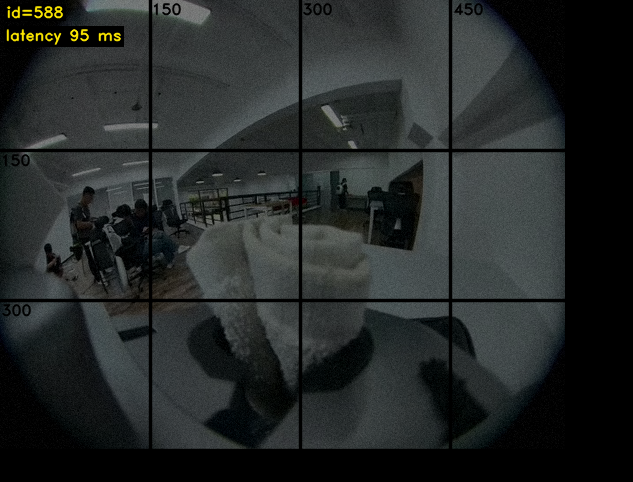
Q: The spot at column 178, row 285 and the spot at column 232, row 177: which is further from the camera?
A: The spot at column 232, row 177.
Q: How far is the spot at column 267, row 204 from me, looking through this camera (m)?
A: ~3.16 m.
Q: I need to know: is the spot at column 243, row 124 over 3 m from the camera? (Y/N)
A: N.
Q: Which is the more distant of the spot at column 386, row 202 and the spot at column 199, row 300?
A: The spot at column 386, row 202.
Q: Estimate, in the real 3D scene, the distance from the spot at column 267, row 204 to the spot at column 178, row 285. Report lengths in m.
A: ~2.42 m.
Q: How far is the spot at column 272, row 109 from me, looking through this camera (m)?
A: ~1.49 m.
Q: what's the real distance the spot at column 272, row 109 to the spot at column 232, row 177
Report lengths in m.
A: ~4.33 m.
